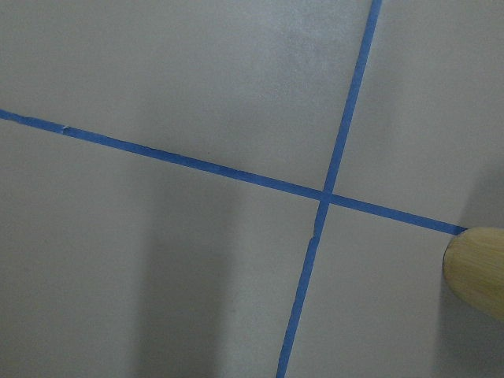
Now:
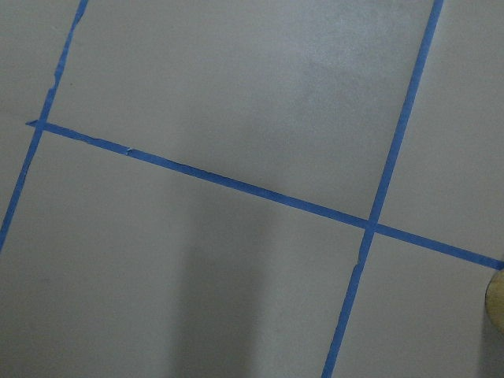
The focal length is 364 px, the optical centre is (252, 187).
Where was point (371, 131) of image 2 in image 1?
[322, 97]
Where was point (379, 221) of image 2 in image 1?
[334, 192]
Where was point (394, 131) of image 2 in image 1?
[346, 97]
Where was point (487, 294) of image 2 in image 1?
[444, 260]
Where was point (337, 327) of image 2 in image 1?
[295, 303]
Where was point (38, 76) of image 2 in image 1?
out of view
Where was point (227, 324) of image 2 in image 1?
[181, 306]
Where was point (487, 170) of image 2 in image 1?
[442, 133]
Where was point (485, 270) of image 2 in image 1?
[442, 236]
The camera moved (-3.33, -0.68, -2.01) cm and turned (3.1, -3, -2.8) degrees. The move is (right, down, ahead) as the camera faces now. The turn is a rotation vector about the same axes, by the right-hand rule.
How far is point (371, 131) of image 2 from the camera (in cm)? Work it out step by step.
Match in image 1: (322, 97)
Lens distortion: small
Without the rotation = (322, 97) rotated by (-3.1, 3, 2.8) degrees = (345, 121)
Parallax in x = 345 − 371 = -26 px
Pixels from centre = 345 − 252 = 93 px
Depth = (focal length × move right − pixels from centre × move ahead) / parallax = (364 × (-3.33) − 93 × (-2.01)) / (-26) = (-1212.12 − (-186.93)) / (-26) = -1025.19 / (-26) = 39.4 cm
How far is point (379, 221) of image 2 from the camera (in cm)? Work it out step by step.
Match in image 1: (334, 192)
Lens distortion: small
Without the rotation = (334, 192) rotated by (-3.1, 3, 2.8) degrees = (354, 216)
Parallax in x = 354 − 379 = -25 px
Pixels from centre = 354 − 252 = 102 px
Depth = (focal length × move right − pixels from centre × move ahead) / parallax = (364 × (-3.33) − 102 × (-2.01)) / (-25) = (-1212.12 − (-205.02)) / (-25) = -1007.1 / (-25) = 40.3 cm
